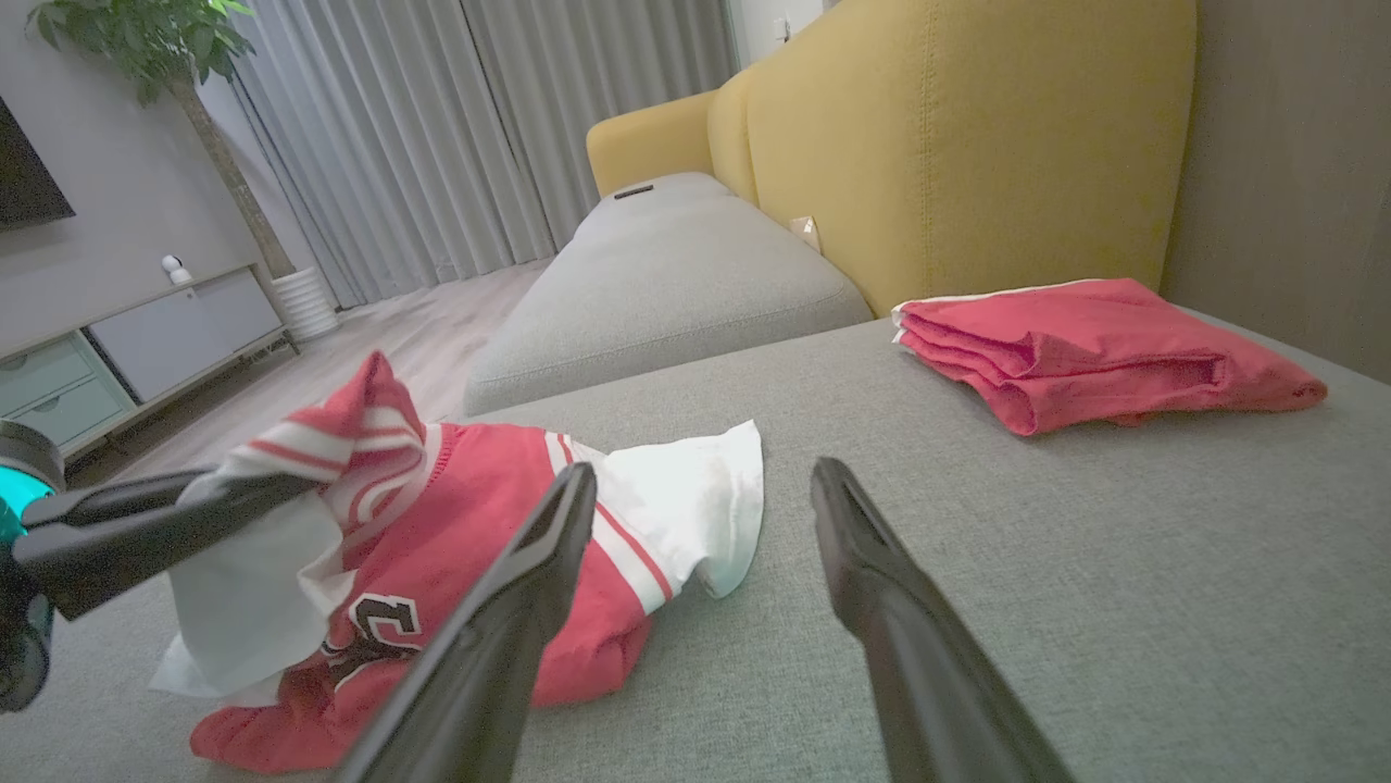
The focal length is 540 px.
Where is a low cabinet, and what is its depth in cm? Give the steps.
Position in the image: (162, 338)
Edges: (119, 312), (157, 407)
Size in the image = sqrt((157 - 119)^2 + (407 - 312)^2) = 102 px
Actual size: about 36.9 cm
Distance = focal length * actual size / size in the image = 540 * 36.9 / 102 = 195.4 cm
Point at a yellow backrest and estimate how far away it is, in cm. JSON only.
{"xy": [955, 131], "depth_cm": 51.4}
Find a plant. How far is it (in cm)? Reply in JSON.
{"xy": [141, 45], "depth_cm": 224.5}
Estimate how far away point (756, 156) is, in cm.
143.6
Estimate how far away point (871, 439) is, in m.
0.290
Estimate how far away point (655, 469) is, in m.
0.276
